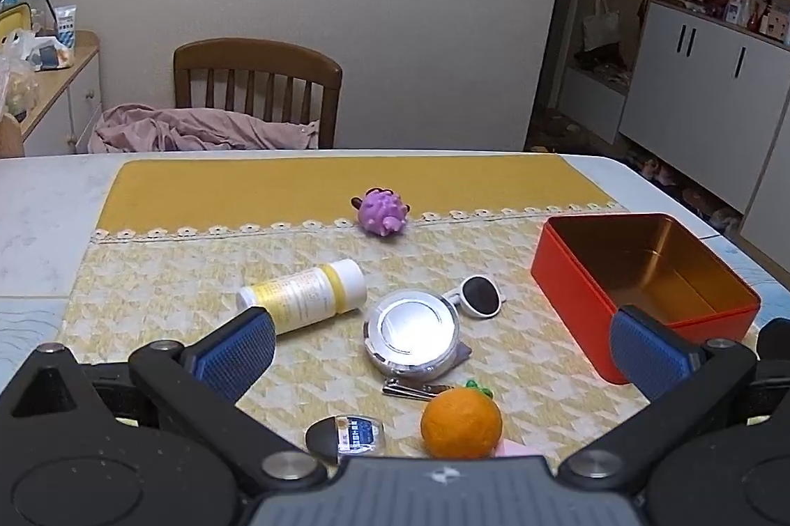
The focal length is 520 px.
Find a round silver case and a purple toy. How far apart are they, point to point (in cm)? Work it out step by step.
Round silver case: at (412, 331), depth ≈ 39.5 cm
Purple toy: at (383, 212), depth ≈ 54.9 cm
Difference across the image ≈ 9.4 cm
Depth difference = 54.9 − 39.5 = 15.4 cm
Distance = √(difference across the image² + depth difference²) = √(9.4² + 15.4²) = 18.0 cm
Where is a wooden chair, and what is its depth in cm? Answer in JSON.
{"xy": [257, 93], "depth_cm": 125.5}
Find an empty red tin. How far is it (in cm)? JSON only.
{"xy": [648, 281], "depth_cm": 58.9}
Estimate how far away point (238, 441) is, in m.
0.065
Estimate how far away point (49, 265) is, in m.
0.416
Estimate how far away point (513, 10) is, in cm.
148.3
